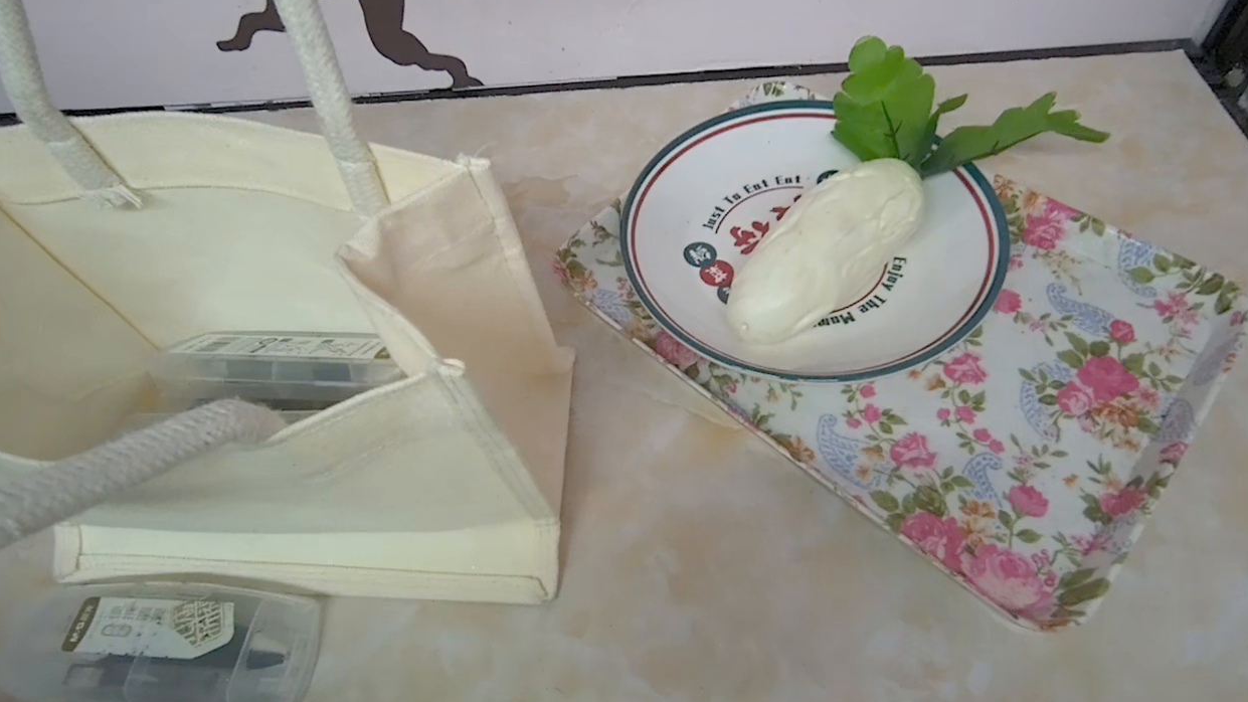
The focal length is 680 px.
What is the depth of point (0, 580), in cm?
31.7
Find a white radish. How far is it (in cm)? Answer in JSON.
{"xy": [817, 265], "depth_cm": 31.5}
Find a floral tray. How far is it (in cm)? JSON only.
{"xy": [1011, 453], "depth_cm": 31.0}
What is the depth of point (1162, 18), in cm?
49.1
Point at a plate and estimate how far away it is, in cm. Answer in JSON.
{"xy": [743, 164], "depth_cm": 40.9}
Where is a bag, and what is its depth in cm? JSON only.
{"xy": [45, 247], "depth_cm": 28.4}
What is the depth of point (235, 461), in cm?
19.4
